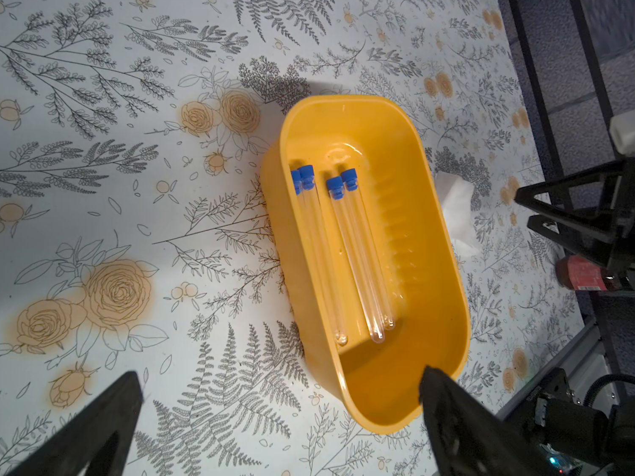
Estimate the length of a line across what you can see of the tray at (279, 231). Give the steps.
Physical size ~ 24.1 cm
Edge pixels: (320, 96), (412, 420)
Size in pixels = sqrt((412 - 320)**2 + (420 - 96)**2) = 337 px
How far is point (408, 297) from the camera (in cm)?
31.3
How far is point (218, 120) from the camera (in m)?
0.250
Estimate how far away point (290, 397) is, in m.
0.240
